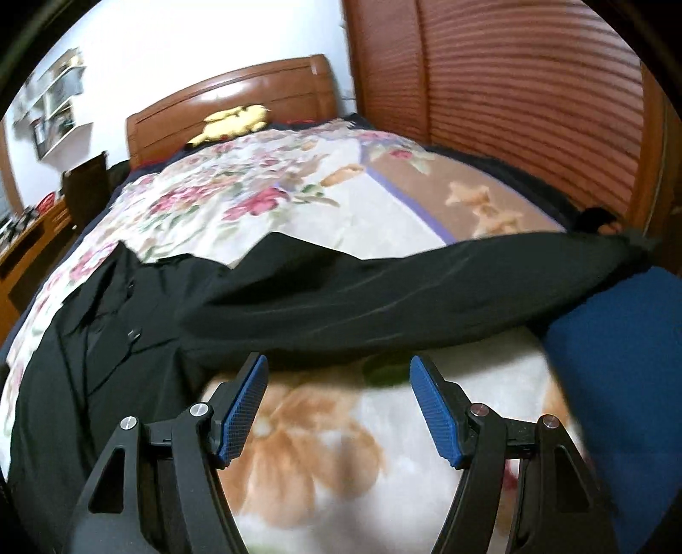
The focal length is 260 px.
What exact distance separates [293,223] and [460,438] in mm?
370

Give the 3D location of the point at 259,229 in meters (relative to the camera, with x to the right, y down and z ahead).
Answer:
(-0.129, -0.099, 0.401)

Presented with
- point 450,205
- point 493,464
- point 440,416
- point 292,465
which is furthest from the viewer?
point 450,205

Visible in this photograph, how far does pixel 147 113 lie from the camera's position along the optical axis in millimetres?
1079

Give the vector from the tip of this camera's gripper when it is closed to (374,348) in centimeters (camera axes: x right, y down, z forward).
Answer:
(2.0, 0.2, 5.4)

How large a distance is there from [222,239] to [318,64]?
59.70 inches

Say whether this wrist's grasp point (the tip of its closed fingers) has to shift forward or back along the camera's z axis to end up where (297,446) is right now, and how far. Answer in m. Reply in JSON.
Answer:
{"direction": "forward", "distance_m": 0.035}

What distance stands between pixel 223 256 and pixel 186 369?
7.85 inches

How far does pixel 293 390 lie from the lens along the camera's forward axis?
0.20m

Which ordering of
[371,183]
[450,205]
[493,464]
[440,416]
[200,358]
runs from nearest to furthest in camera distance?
[493,464] → [440,416] → [200,358] → [450,205] → [371,183]

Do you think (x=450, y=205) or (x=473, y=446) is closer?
(x=473, y=446)

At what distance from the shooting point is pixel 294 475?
14.9cm

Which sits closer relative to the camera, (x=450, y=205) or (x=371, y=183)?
(x=450, y=205)

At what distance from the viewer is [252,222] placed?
42.7cm

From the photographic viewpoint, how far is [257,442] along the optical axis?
0.564 ft

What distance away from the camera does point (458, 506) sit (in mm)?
42

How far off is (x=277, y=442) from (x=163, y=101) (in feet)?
6.21

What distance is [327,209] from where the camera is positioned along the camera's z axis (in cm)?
38.6

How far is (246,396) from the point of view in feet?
0.28

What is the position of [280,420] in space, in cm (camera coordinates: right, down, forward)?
(-4.6, 9.4, 18.2)

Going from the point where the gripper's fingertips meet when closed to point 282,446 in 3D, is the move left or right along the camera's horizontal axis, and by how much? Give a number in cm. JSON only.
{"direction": "left", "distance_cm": 4.3}

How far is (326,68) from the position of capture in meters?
1.24

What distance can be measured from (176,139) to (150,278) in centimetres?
141.4

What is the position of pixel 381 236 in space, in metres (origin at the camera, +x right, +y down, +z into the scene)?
(0.044, -0.065, 0.306)

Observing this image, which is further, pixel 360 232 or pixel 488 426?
pixel 360 232

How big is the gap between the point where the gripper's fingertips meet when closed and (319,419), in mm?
72

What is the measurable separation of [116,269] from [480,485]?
60.1cm
